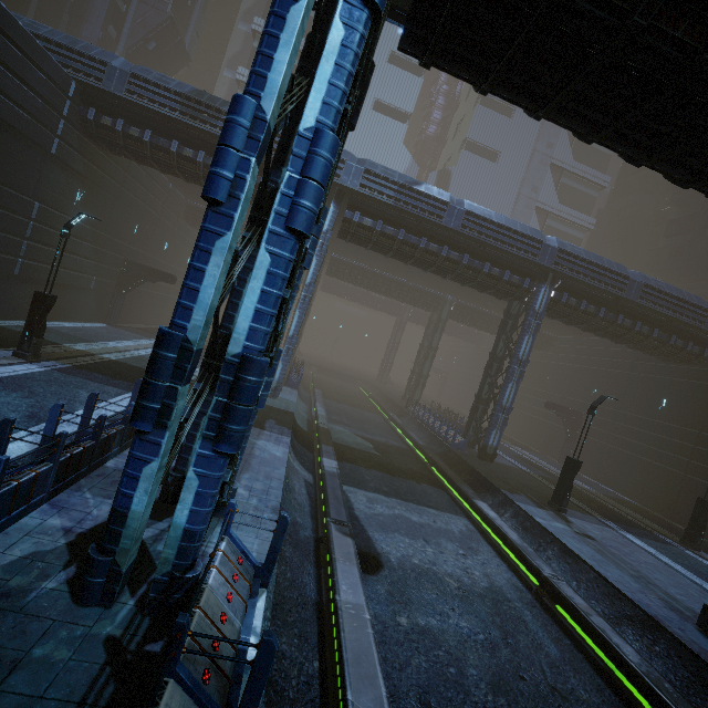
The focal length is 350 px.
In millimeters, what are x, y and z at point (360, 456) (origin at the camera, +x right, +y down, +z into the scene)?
(312, 5253, 18172)

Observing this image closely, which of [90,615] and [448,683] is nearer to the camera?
[90,615]

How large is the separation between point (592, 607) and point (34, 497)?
12806 mm

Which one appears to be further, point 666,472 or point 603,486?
point 603,486

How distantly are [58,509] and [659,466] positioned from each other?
31.8 metres

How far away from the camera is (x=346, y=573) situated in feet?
24.4

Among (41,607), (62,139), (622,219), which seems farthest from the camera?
(622,219)

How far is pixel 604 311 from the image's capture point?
21.8 m

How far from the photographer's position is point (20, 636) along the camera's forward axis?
3938mm

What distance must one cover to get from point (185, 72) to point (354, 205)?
5504 cm

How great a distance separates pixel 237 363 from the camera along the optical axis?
4547 millimetres

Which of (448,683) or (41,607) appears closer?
(41,607)

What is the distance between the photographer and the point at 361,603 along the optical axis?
671cm

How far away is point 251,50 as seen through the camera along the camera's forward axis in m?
41.9

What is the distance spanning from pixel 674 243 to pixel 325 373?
45.3 meters

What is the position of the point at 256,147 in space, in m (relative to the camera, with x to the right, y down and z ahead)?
(-1.22, -2.56, 4.39)

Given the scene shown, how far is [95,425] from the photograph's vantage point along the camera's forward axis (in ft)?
23.5

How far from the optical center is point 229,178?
14.3 ft

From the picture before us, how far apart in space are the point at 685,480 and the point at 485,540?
60.6 ft

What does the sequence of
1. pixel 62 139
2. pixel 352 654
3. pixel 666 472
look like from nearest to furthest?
1. pixel 352 654
2. pixel 62 139
3. pixel 666 472

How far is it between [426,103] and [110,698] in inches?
3896

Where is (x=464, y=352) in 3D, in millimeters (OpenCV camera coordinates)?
(18064, -272, 58094)

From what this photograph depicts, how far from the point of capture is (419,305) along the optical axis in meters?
36.4
